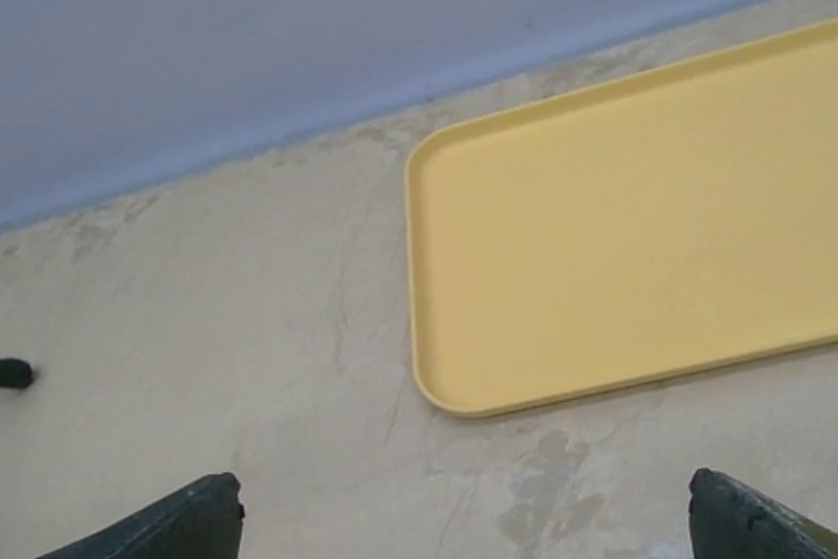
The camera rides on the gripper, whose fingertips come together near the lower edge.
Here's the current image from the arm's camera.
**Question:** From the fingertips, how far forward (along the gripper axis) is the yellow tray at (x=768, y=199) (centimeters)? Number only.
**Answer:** 27.8

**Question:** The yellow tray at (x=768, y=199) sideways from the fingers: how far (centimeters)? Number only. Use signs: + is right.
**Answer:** +16.3

